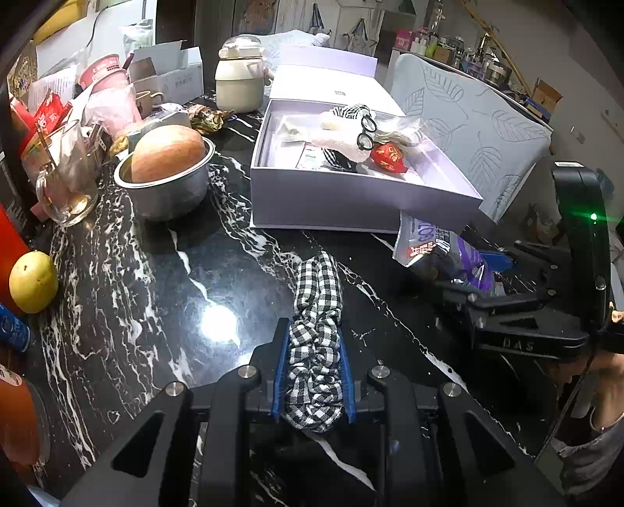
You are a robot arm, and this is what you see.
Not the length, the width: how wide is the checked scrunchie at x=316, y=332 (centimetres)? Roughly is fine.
I'd put it at 2 centimetres.

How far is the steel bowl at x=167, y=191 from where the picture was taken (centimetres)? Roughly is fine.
I'd estimate 16 centimetres.

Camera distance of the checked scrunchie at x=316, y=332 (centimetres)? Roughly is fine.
The checked scrunchie at x=316, y=332 sits about 11 centimetres away.

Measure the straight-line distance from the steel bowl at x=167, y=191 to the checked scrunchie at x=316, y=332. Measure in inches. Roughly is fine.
About 6 inches, straight-line.

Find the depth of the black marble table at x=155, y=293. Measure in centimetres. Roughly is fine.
Maybe 15 centimetres.

